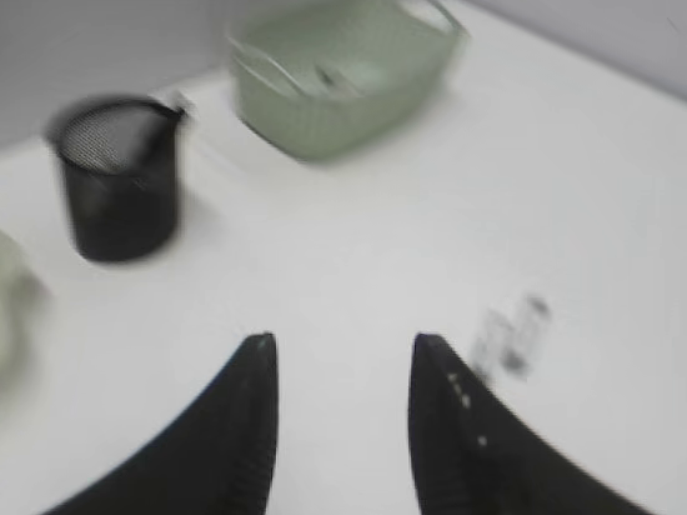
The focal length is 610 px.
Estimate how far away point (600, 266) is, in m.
0.48
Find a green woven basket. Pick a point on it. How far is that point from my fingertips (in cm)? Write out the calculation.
Where the fingertips would meet: at (341, 397), depth: about 12.0 cm
Green woven basket: at (336, 68), depth: about 65.8 cm
Ahead = object depth - fingertip depth = 65.8 - 12.0 = 53.8 cm
Right of the fingertips: about 0.7 cm
Down from the fingertips: about -19.3 cm
Distance = sqrt(ahead^2 + right^2 + down^2) = sqrt(53.8^2 + 0.7^2 + (-19.3)^2) = 57.2 cm
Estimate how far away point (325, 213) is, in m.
0.49
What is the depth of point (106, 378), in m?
0.37
